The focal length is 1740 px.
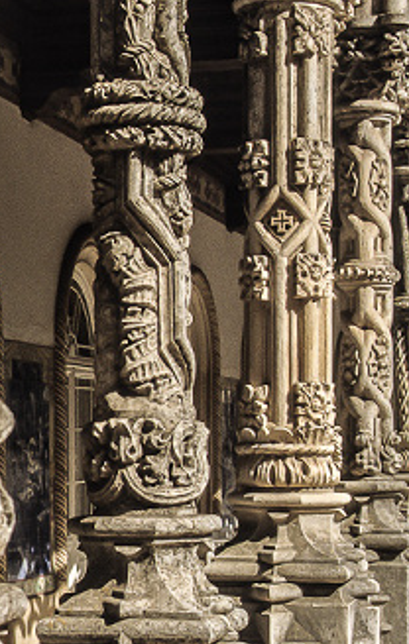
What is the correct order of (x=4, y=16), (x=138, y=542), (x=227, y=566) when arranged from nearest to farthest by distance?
(x=138, y=542) < (x=227, y=566) < (x=4, y=16)

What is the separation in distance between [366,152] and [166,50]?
438cm

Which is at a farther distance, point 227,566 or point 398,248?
point 398,248

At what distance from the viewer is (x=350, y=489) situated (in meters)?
8.56

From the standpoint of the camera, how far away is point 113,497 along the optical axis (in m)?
4.54

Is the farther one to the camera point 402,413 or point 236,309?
point 236,309

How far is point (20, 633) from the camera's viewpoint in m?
10.1

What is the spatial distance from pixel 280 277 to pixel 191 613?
2.71 m

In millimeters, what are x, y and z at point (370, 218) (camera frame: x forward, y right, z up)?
(8843, 841, 523)

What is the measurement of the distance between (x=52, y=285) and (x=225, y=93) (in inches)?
115

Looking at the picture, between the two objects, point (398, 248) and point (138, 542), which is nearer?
point (138, 542)

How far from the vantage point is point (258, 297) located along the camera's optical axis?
23.0 ft

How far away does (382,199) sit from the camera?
351 inches

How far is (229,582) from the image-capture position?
656 cm

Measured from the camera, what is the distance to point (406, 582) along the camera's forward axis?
8.74 m

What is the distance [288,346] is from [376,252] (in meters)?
2.04

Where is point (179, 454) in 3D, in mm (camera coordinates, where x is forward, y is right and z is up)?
(4530, -64, -344)

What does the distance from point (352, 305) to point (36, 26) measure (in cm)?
354

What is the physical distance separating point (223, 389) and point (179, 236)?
43.9ft

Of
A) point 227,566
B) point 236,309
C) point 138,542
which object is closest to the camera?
point 138,542

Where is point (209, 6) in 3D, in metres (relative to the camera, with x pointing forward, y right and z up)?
(11.21, 0.03, 2.03)

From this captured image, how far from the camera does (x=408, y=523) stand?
8.93 m

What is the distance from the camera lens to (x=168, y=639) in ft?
14.3
